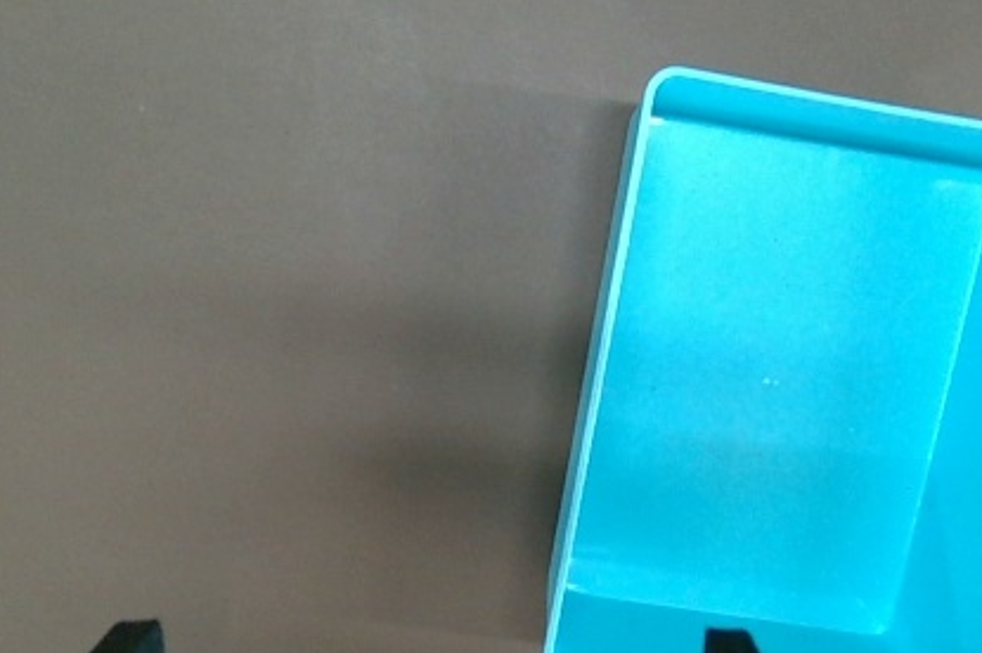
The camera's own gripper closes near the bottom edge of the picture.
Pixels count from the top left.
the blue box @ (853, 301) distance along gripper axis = 38.2cm.
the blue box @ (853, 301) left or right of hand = Right.
